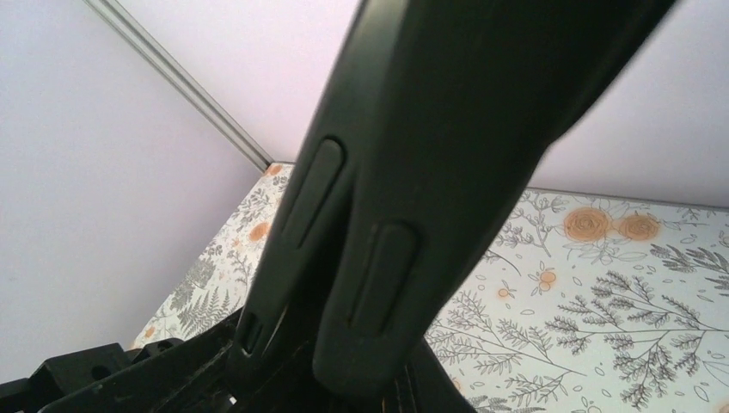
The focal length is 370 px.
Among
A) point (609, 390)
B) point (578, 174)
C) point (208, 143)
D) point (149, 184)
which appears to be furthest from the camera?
point (208, 143)

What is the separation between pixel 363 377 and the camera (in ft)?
0.198

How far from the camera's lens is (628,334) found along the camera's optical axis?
28.2 cm

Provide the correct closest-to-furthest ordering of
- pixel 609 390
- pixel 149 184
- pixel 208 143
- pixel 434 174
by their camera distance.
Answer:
pixel 434 174 < pixel 609 390 < pixel 149 184 < pixel 208 143

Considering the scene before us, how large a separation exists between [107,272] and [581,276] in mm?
722

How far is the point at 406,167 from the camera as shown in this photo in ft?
0.137

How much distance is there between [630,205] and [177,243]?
72.7cm

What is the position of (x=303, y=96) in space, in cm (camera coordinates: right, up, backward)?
(-8.5, 15.4, -50.3)

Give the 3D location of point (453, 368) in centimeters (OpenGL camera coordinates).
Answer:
(8.0, -14.4, -33.5)

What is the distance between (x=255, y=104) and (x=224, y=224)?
0.254 metres

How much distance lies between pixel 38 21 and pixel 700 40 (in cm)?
76.9

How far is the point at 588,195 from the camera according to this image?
0.367 meters

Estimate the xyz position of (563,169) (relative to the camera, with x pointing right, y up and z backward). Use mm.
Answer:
(195, 40, -362)

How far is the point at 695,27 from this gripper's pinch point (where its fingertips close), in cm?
25.6

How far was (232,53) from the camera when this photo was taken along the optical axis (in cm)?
50.4

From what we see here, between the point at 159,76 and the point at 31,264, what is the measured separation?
1.210 feet

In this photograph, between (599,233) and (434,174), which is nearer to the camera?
(434,174)

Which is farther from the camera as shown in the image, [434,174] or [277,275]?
[277,275]

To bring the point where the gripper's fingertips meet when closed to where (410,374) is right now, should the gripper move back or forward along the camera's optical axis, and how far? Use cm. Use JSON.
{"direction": "back", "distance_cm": 3.1}

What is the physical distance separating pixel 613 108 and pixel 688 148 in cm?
6.2

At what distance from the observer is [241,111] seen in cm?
67.1

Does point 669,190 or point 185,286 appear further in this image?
point 185,286

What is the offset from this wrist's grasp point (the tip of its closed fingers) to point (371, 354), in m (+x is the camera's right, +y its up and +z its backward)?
(-0.001, 0.011, 0.038)

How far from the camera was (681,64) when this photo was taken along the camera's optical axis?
0.745ft

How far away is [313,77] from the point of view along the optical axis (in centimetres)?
44.9

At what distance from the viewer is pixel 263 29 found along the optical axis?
0.418m

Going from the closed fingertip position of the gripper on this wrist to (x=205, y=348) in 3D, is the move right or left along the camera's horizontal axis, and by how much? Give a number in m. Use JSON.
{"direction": "left", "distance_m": 0.043}
